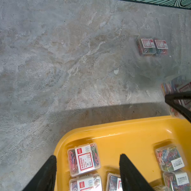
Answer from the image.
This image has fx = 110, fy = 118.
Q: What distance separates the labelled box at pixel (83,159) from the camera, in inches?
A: 8.9in
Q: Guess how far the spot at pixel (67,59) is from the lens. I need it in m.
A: 0.319m
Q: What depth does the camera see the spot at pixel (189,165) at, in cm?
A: 29.7cm
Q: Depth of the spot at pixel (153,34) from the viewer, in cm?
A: 45.1cm
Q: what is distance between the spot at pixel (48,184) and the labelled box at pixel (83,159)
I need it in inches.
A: 6.7in
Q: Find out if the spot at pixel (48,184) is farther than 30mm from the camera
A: yes
